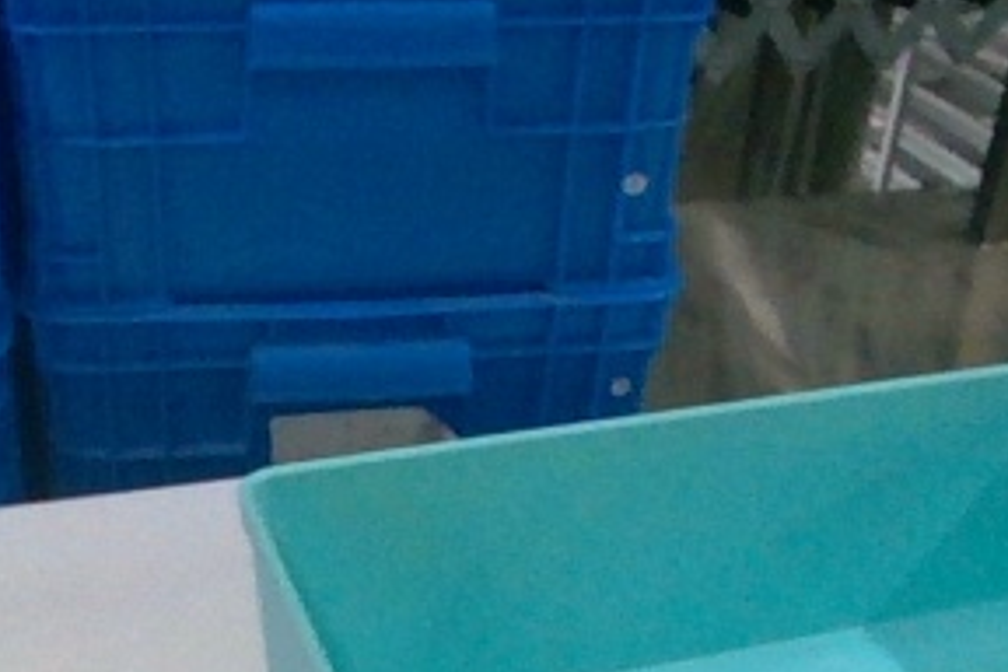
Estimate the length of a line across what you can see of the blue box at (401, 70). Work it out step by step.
Actual size ≈ 29.7 cm
Endpoints: (16, 82), (691, 62)
Size in pixels = sqrt((691 - 16)^2 + (82 - 62)^2) = 675 px
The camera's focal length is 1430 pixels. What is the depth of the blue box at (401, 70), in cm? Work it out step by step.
Depth = focal length * actual size / size in pixels = 1430 * 29.7 / 675 = 62.9 cm
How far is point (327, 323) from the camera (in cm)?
66.5
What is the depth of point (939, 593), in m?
0.53
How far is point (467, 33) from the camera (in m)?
0.59
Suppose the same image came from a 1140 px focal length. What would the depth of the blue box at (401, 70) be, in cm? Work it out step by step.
Depth = focal length * actual size / size in pixels = 1140 * 29.7 / 675 = 50.2 cm
